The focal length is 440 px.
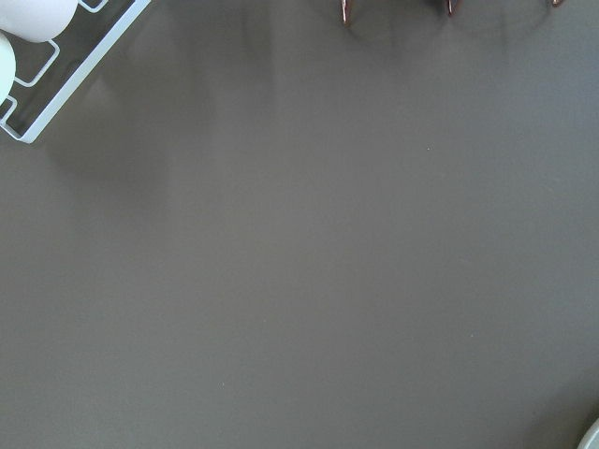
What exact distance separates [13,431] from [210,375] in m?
0.186

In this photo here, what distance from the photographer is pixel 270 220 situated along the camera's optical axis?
14.86 inches

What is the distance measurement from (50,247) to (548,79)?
0.458m

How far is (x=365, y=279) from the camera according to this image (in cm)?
37.1

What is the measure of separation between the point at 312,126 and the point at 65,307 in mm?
271

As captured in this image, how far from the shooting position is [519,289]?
36.3 centimetres

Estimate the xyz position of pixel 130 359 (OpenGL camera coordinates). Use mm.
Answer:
(-148, -116, -381)

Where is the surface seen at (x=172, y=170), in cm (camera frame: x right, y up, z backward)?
(-11.2, 5.0, -38.4)

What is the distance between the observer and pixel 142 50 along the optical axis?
38.9cm

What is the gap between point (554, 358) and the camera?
0.360m

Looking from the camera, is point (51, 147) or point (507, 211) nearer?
point (507, 211)

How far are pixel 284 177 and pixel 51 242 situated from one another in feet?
0.709

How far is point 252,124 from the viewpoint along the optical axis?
0.381 m

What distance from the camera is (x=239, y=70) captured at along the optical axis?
1.258ft

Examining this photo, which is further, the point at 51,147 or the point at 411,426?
the point at 51,147

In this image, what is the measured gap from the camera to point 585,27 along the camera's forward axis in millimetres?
366

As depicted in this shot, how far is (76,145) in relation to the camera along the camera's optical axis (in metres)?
0.390

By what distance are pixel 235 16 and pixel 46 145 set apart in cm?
20.6

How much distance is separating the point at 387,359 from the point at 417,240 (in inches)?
4.08

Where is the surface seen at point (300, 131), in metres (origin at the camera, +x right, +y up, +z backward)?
(0.001, 0.083, -0.378)
